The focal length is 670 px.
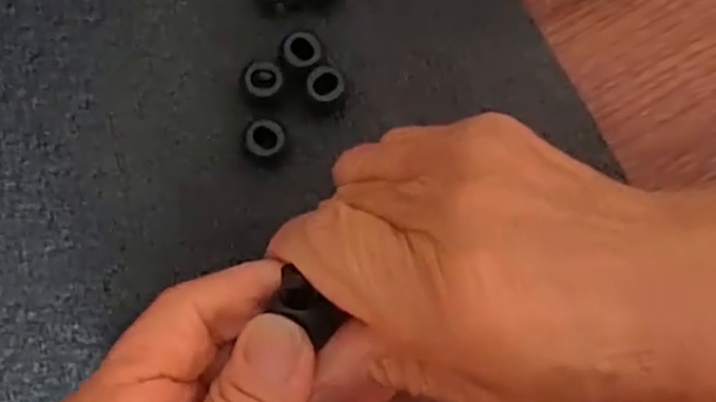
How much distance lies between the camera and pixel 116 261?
240mm

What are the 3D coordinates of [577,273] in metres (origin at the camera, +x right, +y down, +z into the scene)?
(0.046, 0.015, 0.147)

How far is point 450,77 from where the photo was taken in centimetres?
26.3

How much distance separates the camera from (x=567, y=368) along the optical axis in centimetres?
14.3

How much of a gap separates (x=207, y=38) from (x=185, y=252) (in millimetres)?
83

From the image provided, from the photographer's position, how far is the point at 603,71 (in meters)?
0.284

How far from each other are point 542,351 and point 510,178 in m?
0.040

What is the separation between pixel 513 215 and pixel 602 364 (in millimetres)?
35

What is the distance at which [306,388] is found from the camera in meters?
0.170

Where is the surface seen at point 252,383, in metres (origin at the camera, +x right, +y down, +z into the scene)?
(-0.027, 0.046, 0.167)

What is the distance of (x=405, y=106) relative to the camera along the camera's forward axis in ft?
0.856

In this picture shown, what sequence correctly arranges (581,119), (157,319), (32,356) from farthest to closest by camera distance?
(581,119)
(32,356)
(157,319)

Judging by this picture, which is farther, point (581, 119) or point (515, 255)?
point (581, 119)

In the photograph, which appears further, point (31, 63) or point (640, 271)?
point (31, 63)

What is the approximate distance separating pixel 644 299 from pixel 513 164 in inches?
1.59

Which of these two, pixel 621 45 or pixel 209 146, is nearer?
pixel 209 146

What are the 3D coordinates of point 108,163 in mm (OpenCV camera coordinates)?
(-94, -14, 245)

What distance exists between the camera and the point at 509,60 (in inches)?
10.49

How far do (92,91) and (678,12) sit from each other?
0.780 feet

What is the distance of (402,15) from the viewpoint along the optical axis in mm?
267

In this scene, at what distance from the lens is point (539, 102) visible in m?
0.265

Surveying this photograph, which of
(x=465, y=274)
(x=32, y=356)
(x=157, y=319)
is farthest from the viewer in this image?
(x=32, y=356)
